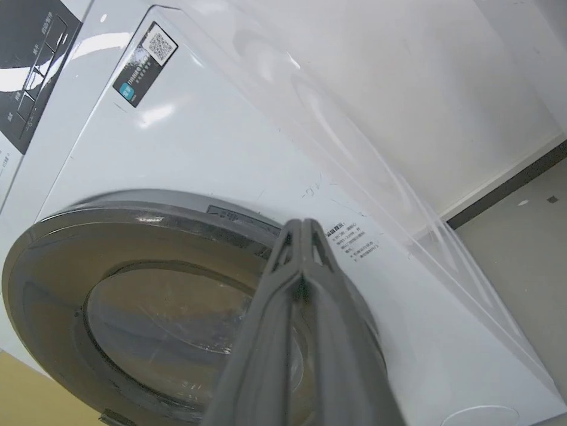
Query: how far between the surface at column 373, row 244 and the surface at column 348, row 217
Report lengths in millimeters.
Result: That's roughly 39 millimeters.
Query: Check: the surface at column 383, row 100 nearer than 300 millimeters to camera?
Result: No
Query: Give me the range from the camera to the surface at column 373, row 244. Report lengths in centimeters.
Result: Looks like 28.2 centimeters.
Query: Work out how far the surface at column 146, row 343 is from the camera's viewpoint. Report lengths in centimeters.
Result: Roughly 45.4 centimeters from the viewpoint.
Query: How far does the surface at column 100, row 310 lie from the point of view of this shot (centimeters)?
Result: It's about 41.8 centimeters away.
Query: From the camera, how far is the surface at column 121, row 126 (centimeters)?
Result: Around 26.2 centimeters.
